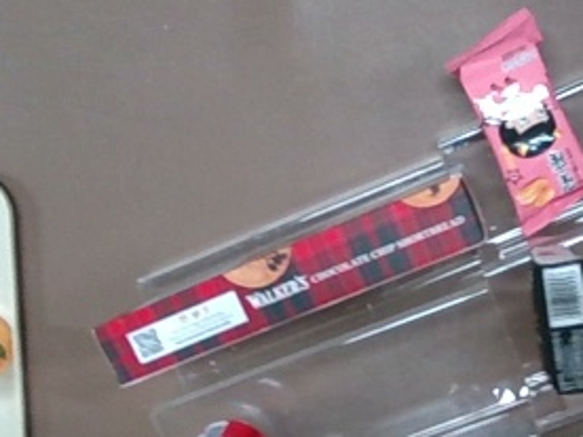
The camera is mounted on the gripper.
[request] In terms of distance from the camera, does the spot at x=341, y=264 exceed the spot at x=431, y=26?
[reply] No.
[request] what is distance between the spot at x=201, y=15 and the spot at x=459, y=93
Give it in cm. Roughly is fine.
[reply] Roughly 18 cm.
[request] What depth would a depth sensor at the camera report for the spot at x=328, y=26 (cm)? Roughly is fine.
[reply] Roughly 57 cm.
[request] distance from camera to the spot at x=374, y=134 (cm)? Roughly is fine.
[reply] Roughly 57 cm.
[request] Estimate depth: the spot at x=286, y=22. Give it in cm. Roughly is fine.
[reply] Roughly 58 cm.
